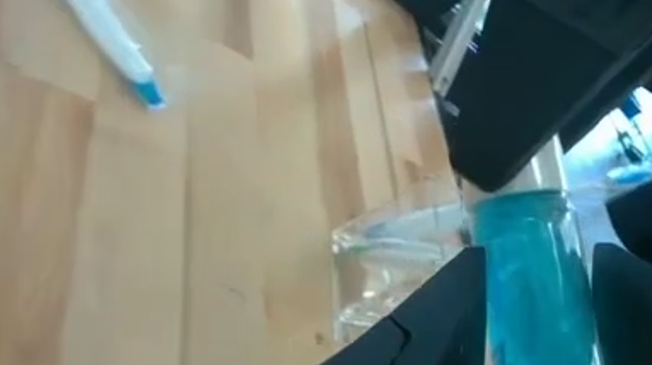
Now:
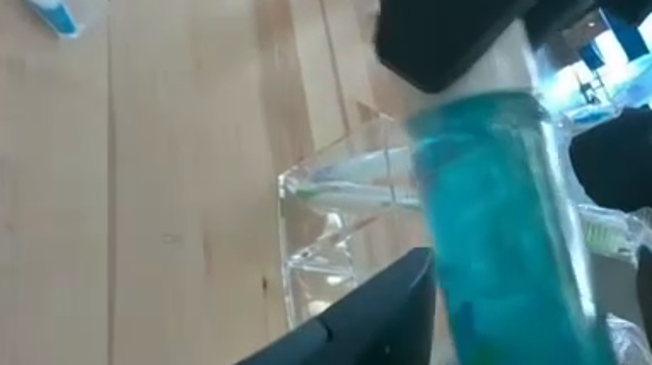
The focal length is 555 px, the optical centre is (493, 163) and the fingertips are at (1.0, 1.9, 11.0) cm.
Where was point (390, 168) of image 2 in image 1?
[438, 226]
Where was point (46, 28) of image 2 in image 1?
[138, 100]
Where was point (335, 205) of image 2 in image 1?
[385, 261]
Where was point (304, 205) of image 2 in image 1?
[356, 260]
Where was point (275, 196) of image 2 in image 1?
[329, 252]
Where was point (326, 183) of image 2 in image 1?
[377, 239]
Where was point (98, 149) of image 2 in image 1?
[177, 210]
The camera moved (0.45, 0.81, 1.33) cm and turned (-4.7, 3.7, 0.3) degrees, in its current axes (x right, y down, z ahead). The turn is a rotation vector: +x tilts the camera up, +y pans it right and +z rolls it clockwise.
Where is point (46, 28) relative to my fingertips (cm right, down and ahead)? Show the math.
Same point in image 1: (138, 100)
Lens distortion: small
Without the rotation = (138, 100) rotated by (4.7, -3.7, -0.3) degrees = (80, 51)
Disparity in x = 80 − 46 = 34 px
Pixels from centre = 80 − 493 = -413 px
Depth = (focal length × move right − pixels from centre × move ahead) ÷ disparity = (555 × 0.45 − (-413) × 1.33) ÷ 34 = (249.75 − (-549.29)) ÷ 34 = 799.04 ÷ 34 = 23.5 cm
Right of the camera ≈ -19.2 cm
Down from the camera ≈ -5.8 cm
Offset = (right, down, depth) − fingertips = (-19.2, -5.8, 23.5) − (1.0, 1.9, 11.0) = (-20.2, -7.7, 12.5) cm
Is that point where the fingertips would close? no
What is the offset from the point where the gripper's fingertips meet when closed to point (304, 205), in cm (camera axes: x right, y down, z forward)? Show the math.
Same point in image 1: (356, 260)
Lens distortion: small
Without the rotation = (356, 260) rotated by (4.7, -3.7, -0.3) degrees = (319, 216)
Disparity in x = 319 − 304 = 15 px
Pixels from centre = 319 − 493 = -174 px
Depth = (focal length × move right − pixels from centre × move ahead) ÷ disparity = (555 × 0.45 − (-174) × 1.33) ÷ 15 = (249.75 − (-231.42)) ÷ 15 = 481.17 ÷ 15 = 32.1 cm
Right of the camera = (x − centre x) × depth ÷ focal length = (304 − 493) × 32.1 ÷ 555 = -10.9 cm
Down from the camera = (y − centre y) × depth ÷ focal length = (205 − 163) × 32.1 ÷ 555 = 2.4 cm
Offset = (right, down, depth) − fingertips = (-10.9, 2.4, 32.1) − (1.0, 1.9, 11.0) = (-11.9, 0.5, 21.1) cm
Is that point where the fingertips would close? no
